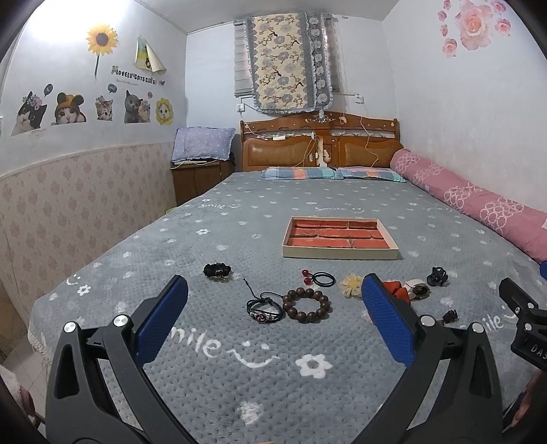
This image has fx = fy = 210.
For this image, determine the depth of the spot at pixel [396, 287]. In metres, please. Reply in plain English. Measured from the camera, the spot at pixel [396, 287] is 0.32 meters away.
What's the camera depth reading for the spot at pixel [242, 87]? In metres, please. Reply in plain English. The range from the camera to the spot at pixel [242, 87] is 2.03 meters.
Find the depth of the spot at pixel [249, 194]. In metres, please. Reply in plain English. The z-distance from the camera to the spot at pixel [249, 194] is 1.28 meters.
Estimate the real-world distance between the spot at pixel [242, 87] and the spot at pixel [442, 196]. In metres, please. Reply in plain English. The distance separating the spot at pixel [242, 87] and the spot at pixel [442, 196] is roughly 2.18 meters.
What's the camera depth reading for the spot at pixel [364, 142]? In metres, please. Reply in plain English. The camera sees the spot at pixel [364, 142] at a depth of 1.98 meters.
